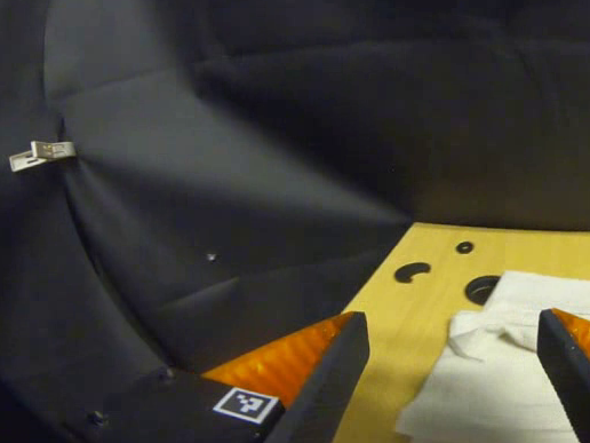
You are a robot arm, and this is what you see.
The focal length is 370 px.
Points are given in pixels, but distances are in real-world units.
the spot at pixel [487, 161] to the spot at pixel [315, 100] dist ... 211 millimetres
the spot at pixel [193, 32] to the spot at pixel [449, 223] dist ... 448 millimetres
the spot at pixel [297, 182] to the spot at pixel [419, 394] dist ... 342 millimetres
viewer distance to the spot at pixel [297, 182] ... 505 millimetres
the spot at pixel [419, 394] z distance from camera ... 255 millimetres
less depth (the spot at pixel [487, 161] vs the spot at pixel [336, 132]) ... the spot at pixel [487, 161]
